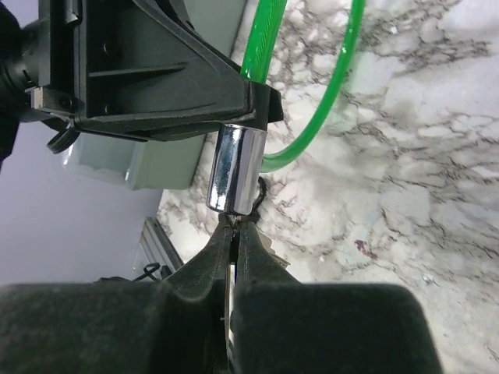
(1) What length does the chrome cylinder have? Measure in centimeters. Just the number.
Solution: 3.8
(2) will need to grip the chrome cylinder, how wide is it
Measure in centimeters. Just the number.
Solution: 2.0
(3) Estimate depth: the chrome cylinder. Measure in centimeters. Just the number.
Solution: 13.1
